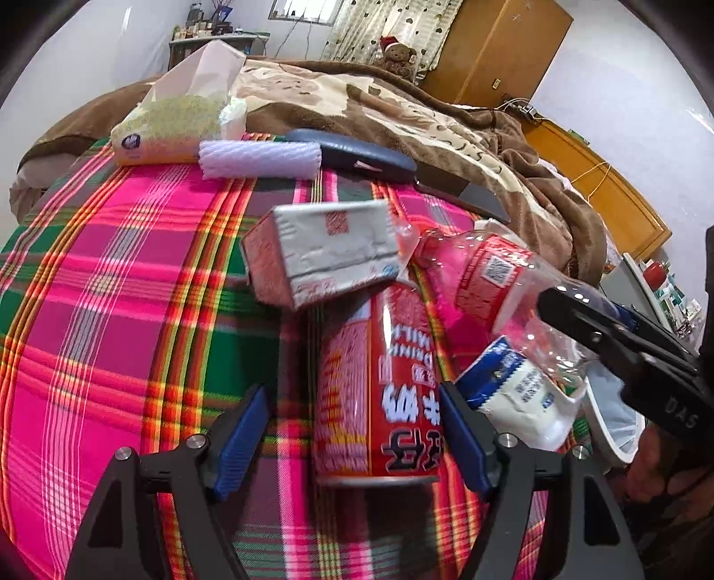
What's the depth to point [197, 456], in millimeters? 63 mm.
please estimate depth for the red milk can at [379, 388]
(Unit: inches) 3.6 in, roughly.
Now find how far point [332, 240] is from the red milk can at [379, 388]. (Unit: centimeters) Roughly 5.4 cm.
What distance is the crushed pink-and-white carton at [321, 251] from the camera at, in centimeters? Looks like 9.5 cm.
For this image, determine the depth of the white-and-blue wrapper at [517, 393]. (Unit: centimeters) 10.5 cm from the camera.
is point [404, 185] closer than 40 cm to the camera yes
